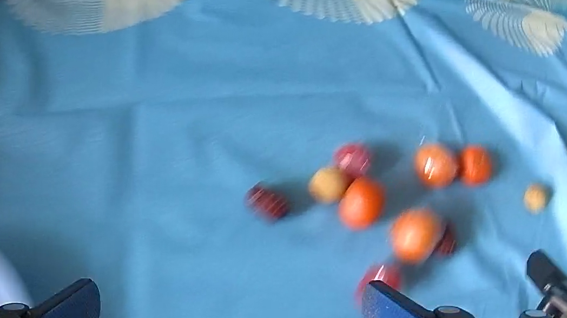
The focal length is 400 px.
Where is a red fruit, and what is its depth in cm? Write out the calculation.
Position in the image: (267, 202)
Edge pixels: (248, 191), (287, 214)
Size in the image = sqrt((287 - 248)^2 + (214 - 191)^2) = 45 px
Real size ≈ 3.4 cm
Distance from the camera = focal length * real size / size in the image = 400 * 3.4 / 45 = 30.2 cm
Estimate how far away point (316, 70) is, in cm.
38.4
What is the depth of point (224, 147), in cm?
33.5
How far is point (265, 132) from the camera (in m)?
0.34
